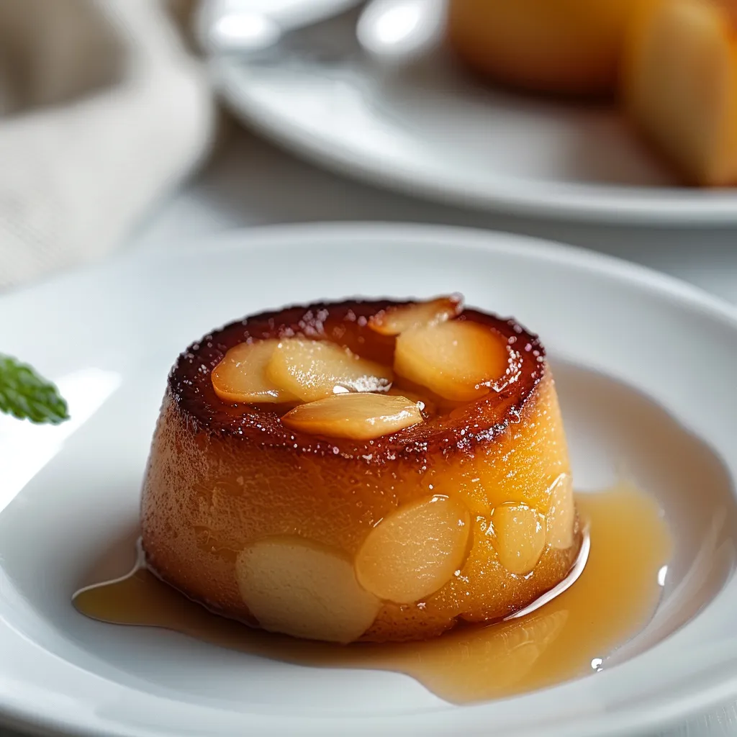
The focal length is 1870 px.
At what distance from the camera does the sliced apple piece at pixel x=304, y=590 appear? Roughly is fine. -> 308mm
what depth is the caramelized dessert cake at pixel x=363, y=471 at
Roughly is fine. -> 303mm
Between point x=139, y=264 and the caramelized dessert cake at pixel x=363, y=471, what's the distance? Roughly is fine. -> 111mm
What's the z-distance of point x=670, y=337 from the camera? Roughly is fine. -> 369mm
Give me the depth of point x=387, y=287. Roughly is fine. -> 397mm
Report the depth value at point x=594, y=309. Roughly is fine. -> 384mm
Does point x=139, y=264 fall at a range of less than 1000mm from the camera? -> yep
